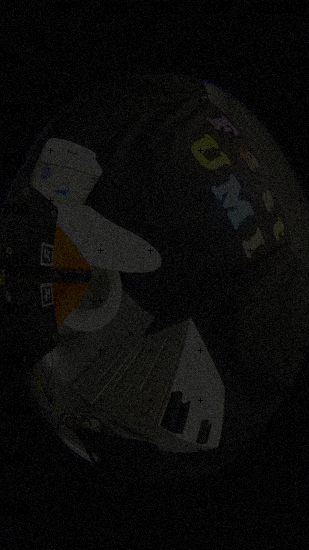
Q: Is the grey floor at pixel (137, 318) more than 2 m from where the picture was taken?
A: no
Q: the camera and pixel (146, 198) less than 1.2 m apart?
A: yes
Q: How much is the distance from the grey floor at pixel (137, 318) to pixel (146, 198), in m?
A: approximately 0.89 m
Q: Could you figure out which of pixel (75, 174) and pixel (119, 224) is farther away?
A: pixel (119, 224)
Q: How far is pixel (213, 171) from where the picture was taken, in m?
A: approximately 0.69 m
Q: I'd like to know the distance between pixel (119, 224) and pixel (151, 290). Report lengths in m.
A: approximately 0.61 m
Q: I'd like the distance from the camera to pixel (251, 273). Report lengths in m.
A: approximately 0.83 m
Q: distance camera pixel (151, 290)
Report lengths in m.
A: approximately 1.17 m
